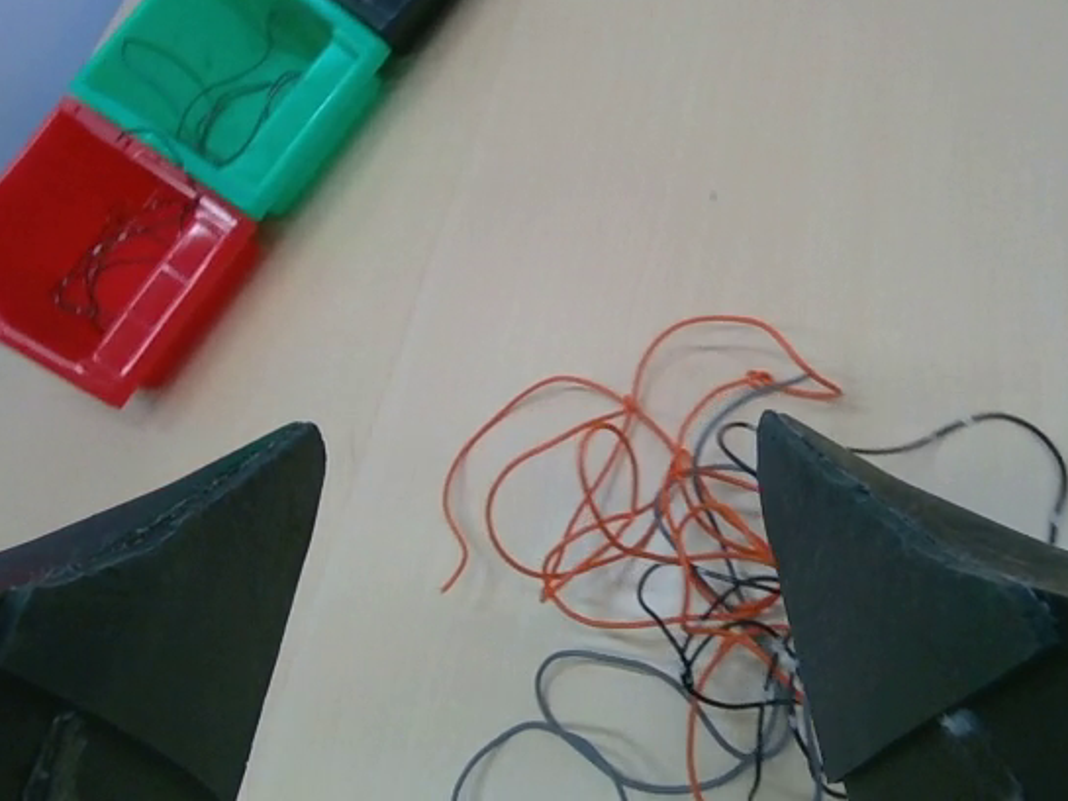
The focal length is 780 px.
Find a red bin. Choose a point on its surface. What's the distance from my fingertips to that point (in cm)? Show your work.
Where the fingertips would meet: pixel (537, 436), depth ~ 14.9 cm
Red bin: pixel (97, 261), depth ~ 49.7 cm
Forward = object depth - fingertip depth = 49.7 - 14.9 = 34.8 cm
Right of the fingertips ~ -29.8 cm
Down from the fingertips ~ -6.8 cm
Straight-line distance = sqrt(forward**2 + right**2 + down**2) = sqrt(34.8**2 + (-29.8)**2 + (-6.8)**2) = 46.3 cm
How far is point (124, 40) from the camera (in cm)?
47.9
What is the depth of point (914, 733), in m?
0.082
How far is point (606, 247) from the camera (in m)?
0.323
